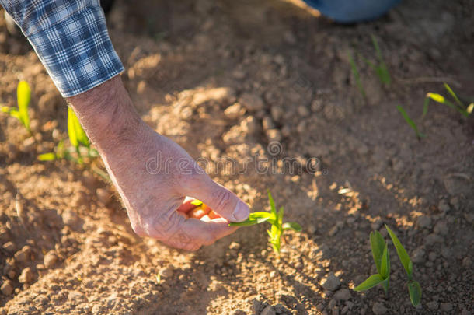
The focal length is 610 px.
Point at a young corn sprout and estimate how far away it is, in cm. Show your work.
Location: (385, 266)
Endpoints: (371, 232), (413, 306)
Size in the image = √((413 − 371)² + (306 − 232)²) = 85 px
Actual size ≈ 11.5 cm
Distance from the camera = focal length × actual size ÷ size in the image = 610 × 11.5 ÷ 85 = 82.5 cm
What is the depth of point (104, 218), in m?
0.975
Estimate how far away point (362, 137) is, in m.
1.028
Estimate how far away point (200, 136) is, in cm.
105.0
